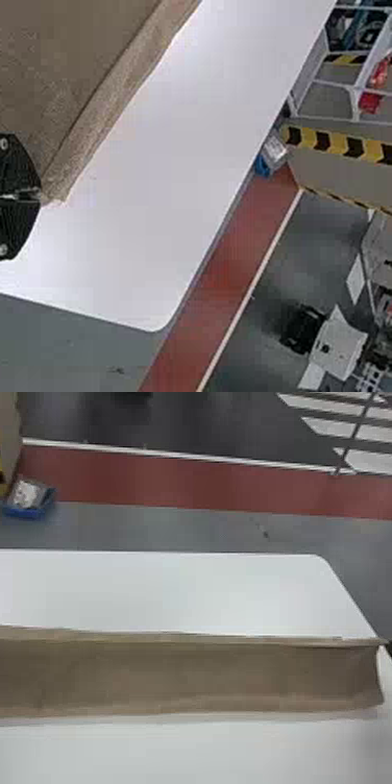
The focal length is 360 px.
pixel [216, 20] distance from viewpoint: 17.0 in
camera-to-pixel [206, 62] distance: 17.1 in
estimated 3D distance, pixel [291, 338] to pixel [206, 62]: 185.4 in
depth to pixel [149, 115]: 15.0 in
